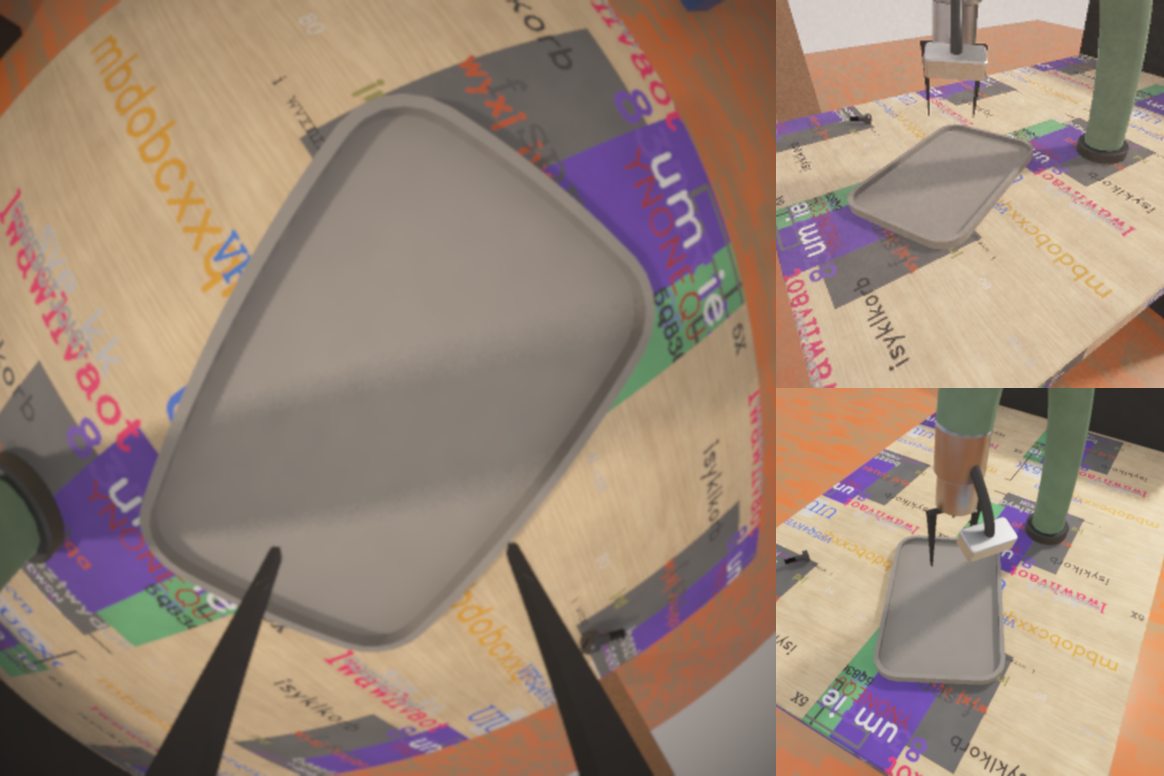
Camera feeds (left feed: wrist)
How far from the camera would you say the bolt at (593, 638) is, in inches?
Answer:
10.1 inches
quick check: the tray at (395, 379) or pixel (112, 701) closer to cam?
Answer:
The tray at (395, 379)
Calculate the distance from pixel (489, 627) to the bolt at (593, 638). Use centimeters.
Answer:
10.2 centimeters
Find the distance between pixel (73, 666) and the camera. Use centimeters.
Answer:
25.9 centimeters
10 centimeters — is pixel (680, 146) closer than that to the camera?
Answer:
No
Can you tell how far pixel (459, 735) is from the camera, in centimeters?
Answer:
31.2 centimeters
